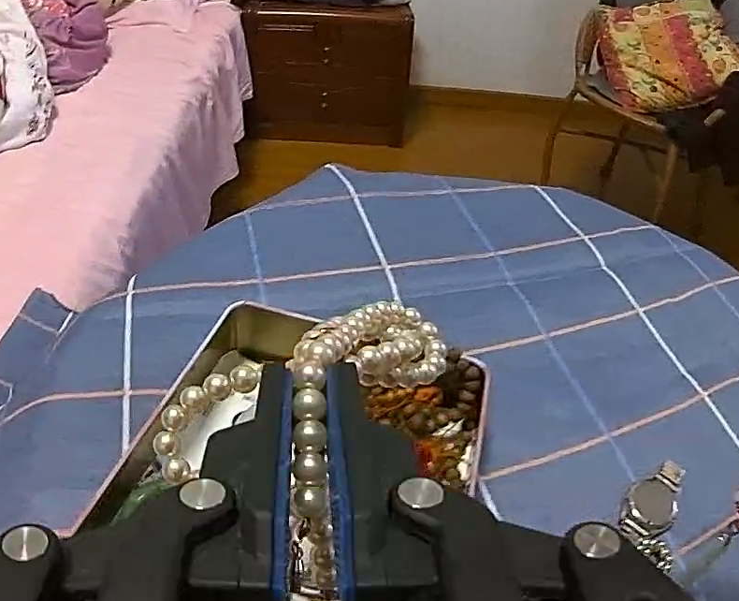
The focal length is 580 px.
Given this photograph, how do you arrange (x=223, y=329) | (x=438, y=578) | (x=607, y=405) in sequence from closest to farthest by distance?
(x=438, y=578) < (x=223, y=329) < (x=607, y=405)

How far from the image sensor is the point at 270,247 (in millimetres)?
421

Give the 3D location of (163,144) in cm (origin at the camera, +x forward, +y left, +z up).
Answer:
(91.0, 34.9, 26.2)

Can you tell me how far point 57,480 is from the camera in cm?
25.7

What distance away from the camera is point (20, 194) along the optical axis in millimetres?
714

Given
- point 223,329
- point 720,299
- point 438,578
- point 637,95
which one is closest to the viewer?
point 438,578

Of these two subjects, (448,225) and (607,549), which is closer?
(607,549)

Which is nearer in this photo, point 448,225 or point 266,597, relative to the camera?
point 266,597

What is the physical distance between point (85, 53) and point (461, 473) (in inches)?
46.57

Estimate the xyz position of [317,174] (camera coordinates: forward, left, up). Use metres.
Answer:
(0.517, 0.047, 0.115)

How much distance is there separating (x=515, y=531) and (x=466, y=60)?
229.3 centimetres

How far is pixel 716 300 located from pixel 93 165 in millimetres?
835

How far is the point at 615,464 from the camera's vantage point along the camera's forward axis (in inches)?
12.28

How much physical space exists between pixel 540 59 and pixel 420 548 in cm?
239.9

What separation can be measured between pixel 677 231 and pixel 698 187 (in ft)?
0.51

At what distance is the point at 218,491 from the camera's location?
0.262 feet

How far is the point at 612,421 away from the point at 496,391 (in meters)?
0.08

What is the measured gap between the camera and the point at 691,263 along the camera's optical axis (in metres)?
0.46

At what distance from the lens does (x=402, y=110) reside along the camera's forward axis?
5.936ft

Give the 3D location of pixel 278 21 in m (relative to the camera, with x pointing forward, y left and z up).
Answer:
(1.595, 0.266, 0.845)

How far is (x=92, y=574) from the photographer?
66mm

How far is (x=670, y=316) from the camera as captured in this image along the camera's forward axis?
0.41m

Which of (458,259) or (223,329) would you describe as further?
(458,259)
